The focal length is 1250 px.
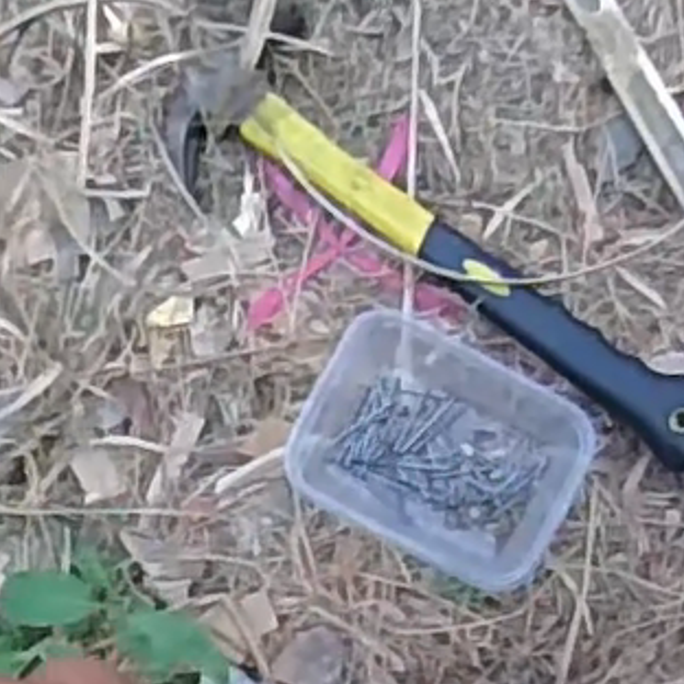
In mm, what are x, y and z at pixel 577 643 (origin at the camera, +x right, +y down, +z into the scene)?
(97, 124, 503)

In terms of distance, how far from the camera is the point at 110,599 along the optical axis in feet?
1.65

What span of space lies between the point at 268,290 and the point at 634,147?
0.558 ft

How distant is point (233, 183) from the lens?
54.8cm

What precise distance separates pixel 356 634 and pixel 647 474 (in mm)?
140

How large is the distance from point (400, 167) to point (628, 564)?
0.19 meters

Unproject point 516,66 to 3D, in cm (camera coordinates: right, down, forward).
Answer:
(7.7, -12.0, 56.0)

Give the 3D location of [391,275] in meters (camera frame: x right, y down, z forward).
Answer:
(0.021, -0.028, 0.535)

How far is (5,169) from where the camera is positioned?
1.809ft

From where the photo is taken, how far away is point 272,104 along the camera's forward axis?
545 millimetres

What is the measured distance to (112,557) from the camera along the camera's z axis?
515mm

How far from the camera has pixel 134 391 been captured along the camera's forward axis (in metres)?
0.53

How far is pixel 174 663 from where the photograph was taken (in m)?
0.48

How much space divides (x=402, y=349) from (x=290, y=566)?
10.3 centimetres

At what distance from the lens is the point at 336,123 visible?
0.55 m

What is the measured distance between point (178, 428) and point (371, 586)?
0.10 meters

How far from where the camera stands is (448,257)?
52.1cm

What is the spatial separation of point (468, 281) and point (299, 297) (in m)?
0.07
